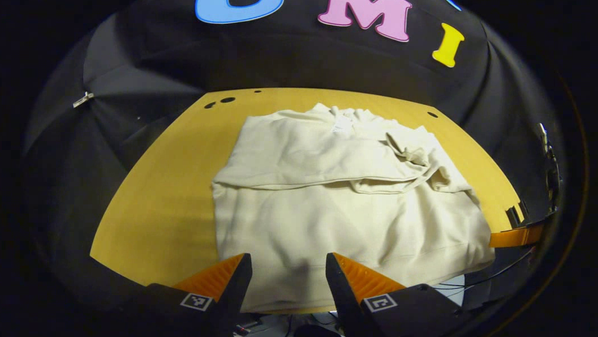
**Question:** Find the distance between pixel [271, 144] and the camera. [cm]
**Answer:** 33.0 centimeters

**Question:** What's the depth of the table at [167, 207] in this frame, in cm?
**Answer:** 22.0 centimeters

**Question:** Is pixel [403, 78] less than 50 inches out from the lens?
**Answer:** yes

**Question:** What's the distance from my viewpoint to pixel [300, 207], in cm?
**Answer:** 22.2 centimeters

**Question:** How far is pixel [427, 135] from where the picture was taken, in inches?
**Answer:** 14.7 inches

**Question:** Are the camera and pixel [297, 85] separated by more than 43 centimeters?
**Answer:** yes

